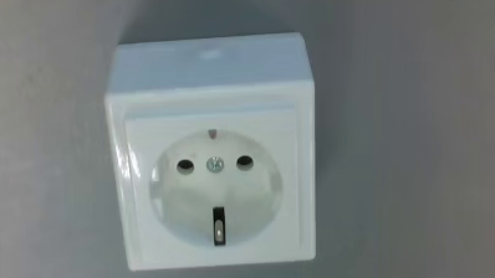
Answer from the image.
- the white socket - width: 5.9 centimetres.
